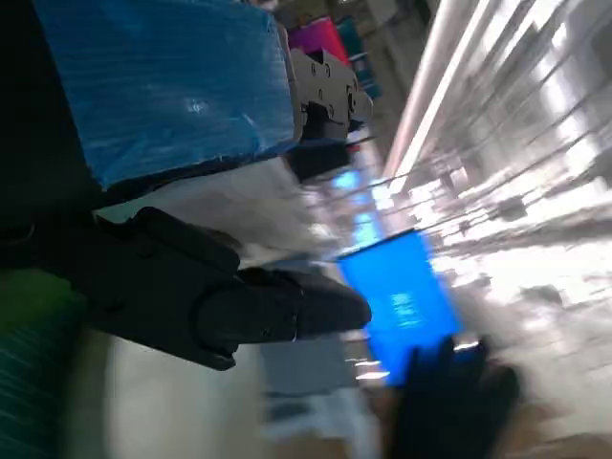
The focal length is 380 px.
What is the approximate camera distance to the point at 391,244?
3.826 ft
